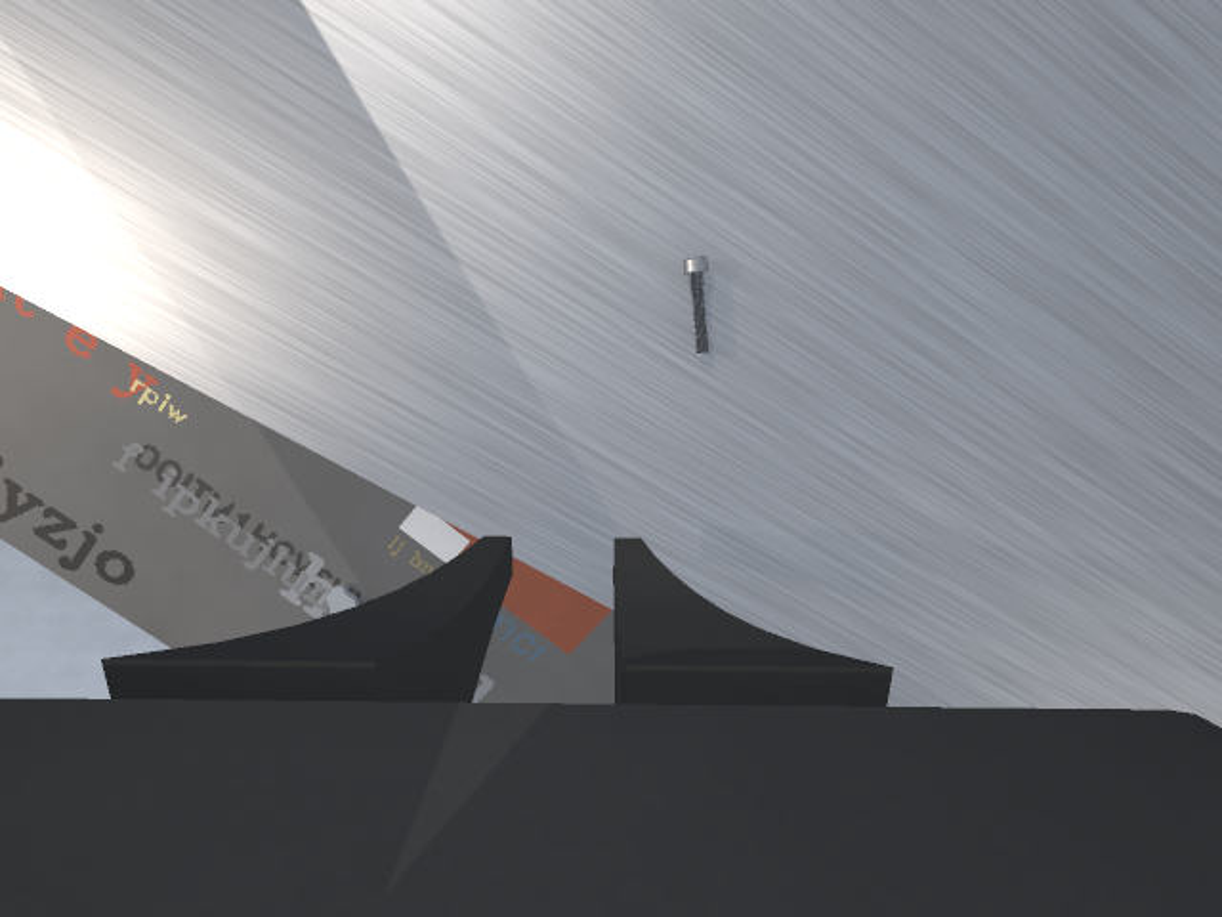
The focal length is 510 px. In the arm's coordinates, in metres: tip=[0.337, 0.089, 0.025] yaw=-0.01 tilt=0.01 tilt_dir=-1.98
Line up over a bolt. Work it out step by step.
Bolt: at (697, 300)
Spot straight below the gripper: (572, 511)
Offset right in the image: about 0.033 m
Offset up in the image: about 0.059 m
Image right, in the arm's axes = (cos(yaw), sin(yaw)) = (cos(-0.01), sin(-0.01)) = (1.000, -0.010)
Image up, in the arm's axes = (-sin(yaw), cos(yaw)) = (0.010, 1.000)
Move = offset right * image right + offset up * image up = 0.033 * (1.000, -0.010) + 0.059 * (0.010, 1.000) = (0.034, 0.059) m
Goal = tip + move = (0.337, 0.089) + (0.034, 0.059) = (0.371, 0.148) m
Distance to move = sqrt(0.034^2 + 0.059^2) = 0.068 m
Lined up before moving (within 0.02 m)? 0.068 >= 0.02, so no
